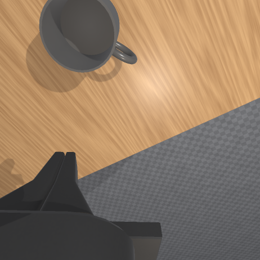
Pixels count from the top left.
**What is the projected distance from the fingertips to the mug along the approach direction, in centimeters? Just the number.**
25.6

